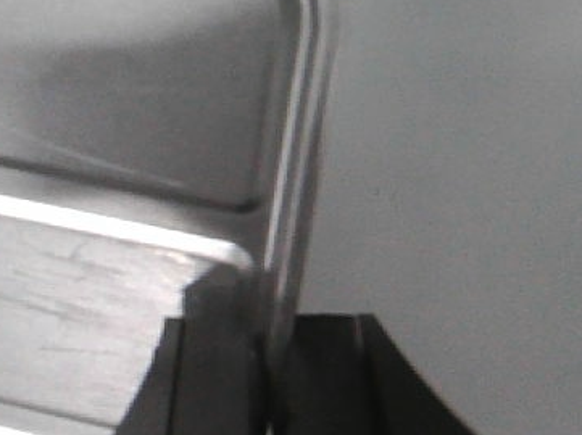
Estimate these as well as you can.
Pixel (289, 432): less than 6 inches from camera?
Yep
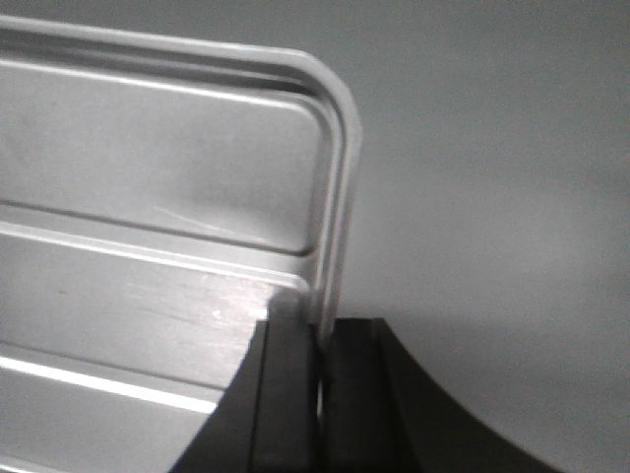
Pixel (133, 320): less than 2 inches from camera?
Nope
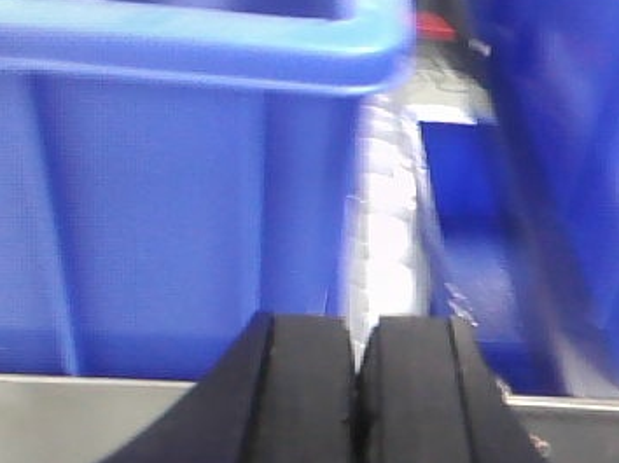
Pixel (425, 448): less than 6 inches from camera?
Yep
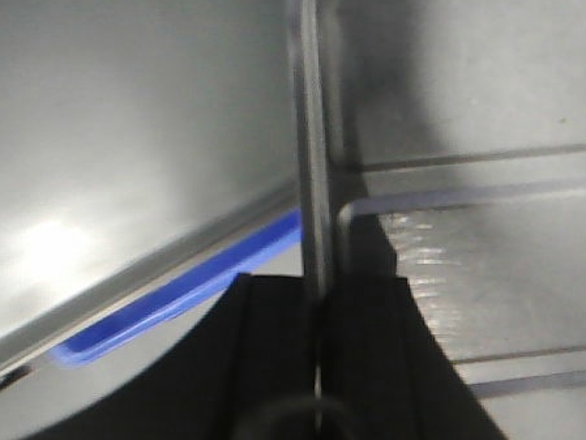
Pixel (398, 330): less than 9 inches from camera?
Yep
